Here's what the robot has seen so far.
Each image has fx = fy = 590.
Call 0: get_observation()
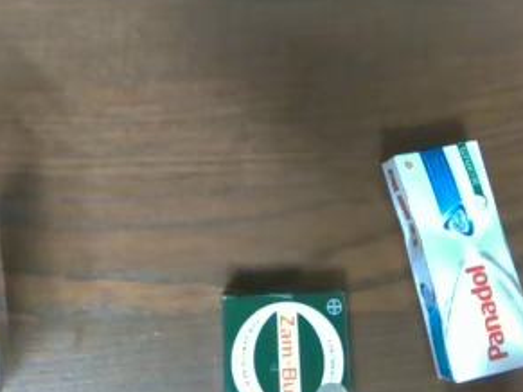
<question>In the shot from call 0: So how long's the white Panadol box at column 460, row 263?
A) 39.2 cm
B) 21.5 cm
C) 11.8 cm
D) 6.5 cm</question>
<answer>C</answer>
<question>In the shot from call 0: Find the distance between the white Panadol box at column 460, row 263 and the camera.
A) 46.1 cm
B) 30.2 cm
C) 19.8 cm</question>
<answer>B</answer>
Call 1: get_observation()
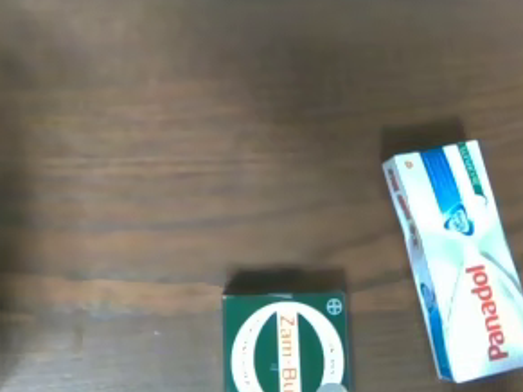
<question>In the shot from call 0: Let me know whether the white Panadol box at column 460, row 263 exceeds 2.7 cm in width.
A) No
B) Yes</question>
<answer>B</answer>
